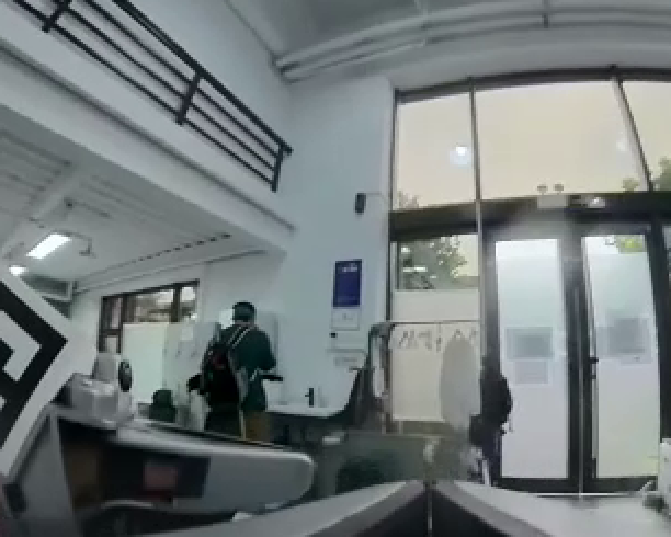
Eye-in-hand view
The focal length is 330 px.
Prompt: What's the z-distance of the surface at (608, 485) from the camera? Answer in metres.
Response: 1.746 m

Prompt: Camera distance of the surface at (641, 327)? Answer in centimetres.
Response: 198.1 cm

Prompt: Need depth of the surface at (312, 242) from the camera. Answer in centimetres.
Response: 351.3 cm

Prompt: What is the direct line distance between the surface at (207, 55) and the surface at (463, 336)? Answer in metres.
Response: 3.598 m

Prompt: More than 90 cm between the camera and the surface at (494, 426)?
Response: yes

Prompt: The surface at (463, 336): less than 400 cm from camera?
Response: yes

